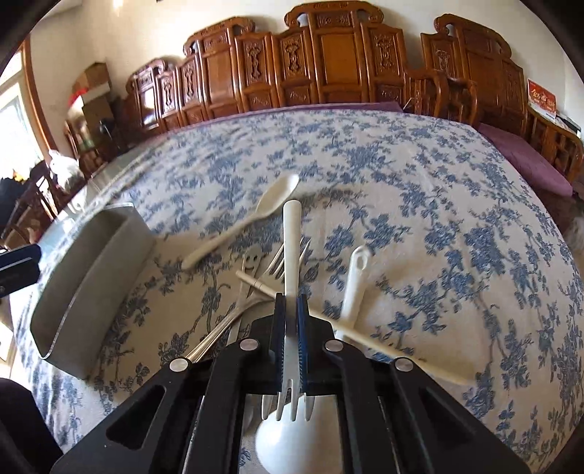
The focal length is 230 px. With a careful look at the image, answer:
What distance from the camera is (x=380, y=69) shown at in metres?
0.802

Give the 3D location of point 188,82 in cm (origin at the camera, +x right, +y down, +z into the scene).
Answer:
(-68.1, -109.2, 108.3)

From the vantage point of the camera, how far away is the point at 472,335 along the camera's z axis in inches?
4.51

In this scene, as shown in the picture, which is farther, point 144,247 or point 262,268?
point 144,247

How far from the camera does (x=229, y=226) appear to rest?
23.9 cm

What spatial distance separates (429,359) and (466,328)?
4.0 cm

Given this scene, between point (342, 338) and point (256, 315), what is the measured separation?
0.064 metres

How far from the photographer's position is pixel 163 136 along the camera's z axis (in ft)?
4.119

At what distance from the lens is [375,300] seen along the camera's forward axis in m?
0.154

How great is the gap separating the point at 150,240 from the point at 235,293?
141 mm

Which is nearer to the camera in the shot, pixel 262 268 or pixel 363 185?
pixel 262 268

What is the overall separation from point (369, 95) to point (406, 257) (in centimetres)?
111.2

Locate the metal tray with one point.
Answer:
[91,263]

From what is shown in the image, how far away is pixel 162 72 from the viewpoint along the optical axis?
1.054 m

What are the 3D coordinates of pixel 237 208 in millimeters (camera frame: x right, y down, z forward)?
(-63, -44, 258)

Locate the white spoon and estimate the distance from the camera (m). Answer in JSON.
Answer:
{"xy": [252, 218], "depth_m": 0.237}

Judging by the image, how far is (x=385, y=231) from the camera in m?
0.197

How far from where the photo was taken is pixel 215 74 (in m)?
1.028

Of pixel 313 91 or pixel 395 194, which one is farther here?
pixel 313 91

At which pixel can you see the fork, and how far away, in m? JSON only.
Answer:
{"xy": [292, 255], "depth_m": 0.132}
